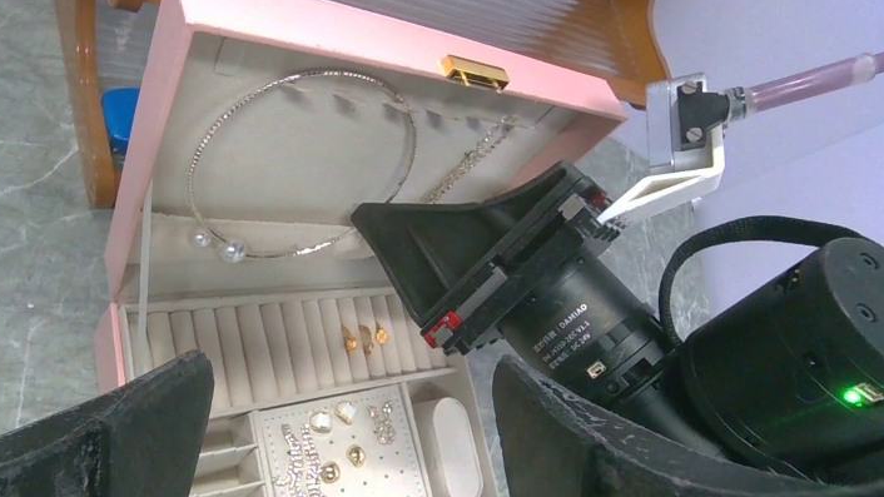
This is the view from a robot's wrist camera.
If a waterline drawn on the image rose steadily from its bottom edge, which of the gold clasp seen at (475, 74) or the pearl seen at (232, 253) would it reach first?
the pearl
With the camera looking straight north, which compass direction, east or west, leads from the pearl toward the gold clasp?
east
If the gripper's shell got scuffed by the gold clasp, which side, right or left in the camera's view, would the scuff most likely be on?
right
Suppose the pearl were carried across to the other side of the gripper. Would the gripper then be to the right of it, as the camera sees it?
no
